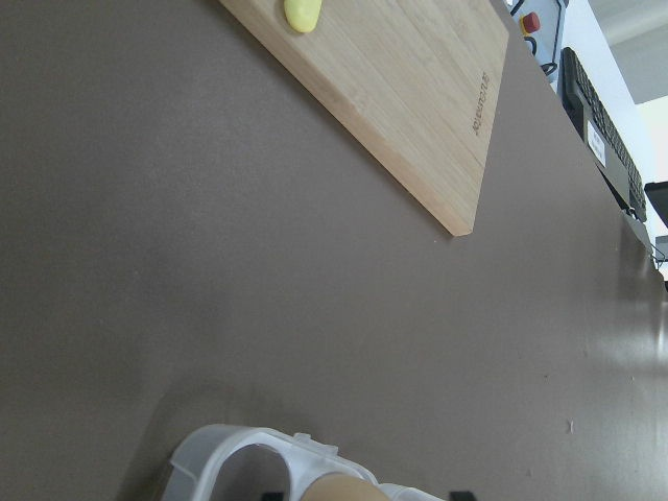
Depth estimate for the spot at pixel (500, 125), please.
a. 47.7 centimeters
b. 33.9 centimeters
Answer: a
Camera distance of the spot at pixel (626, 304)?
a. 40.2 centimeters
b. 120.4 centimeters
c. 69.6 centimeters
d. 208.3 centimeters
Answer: c
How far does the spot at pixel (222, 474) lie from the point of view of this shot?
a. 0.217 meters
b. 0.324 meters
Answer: a
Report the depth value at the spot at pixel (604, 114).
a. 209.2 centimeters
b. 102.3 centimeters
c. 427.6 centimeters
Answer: b
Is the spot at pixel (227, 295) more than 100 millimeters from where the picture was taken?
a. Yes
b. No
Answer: a
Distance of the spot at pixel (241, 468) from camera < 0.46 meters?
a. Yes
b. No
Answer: a
